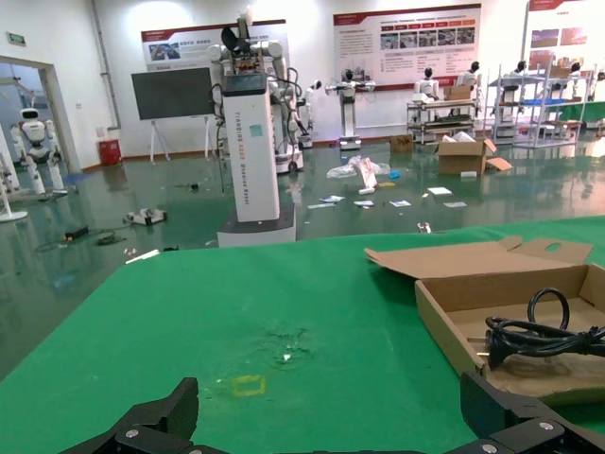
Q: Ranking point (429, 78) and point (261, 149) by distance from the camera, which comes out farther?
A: Point (429, 78) is the more distant one.
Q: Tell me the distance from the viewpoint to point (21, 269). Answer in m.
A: About 2.79 meters from the camera.
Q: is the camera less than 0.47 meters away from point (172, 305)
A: no
